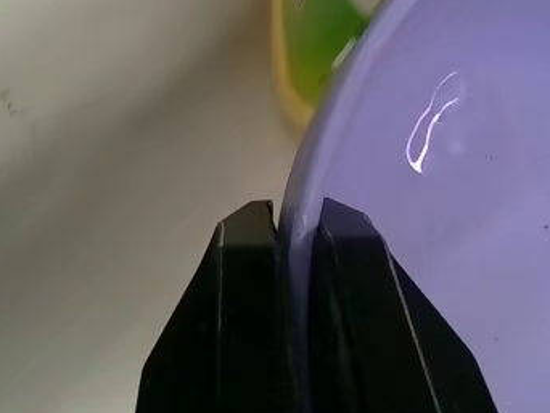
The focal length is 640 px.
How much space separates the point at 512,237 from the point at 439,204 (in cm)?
1.8

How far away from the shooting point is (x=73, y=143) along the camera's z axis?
24.2 centimetres

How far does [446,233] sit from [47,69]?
0.580 ft

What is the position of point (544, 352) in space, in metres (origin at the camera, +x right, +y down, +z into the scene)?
(0.056, 0.030, 0.135)

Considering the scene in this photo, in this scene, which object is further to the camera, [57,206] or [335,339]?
[57,206]

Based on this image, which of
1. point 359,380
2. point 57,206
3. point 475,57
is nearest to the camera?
point 359,380

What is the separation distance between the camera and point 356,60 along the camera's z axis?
7.9 cm

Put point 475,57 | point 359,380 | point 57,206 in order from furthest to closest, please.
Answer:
point 57,206
point 475,57
point 359,380

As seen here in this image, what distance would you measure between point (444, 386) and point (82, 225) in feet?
0.649

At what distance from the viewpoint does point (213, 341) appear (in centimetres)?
6.9

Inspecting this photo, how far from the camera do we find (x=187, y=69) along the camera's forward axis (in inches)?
10.10

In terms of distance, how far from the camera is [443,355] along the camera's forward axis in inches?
2.66

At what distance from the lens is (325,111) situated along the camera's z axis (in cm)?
8.0

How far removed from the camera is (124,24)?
0.253 m

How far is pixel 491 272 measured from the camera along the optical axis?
0.131 metres

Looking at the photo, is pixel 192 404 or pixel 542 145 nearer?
pixel 192 404

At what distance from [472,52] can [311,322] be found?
0.224ft

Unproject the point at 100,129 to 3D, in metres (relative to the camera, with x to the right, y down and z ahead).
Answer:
(-0.068, -0.030, 0.246)

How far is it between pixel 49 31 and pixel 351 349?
0.217 meters

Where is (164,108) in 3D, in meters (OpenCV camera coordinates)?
(-0.044, -0.040, 0.253)

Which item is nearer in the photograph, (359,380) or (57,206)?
(359,380)

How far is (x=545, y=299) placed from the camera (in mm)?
135

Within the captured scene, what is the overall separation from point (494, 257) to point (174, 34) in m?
0.173
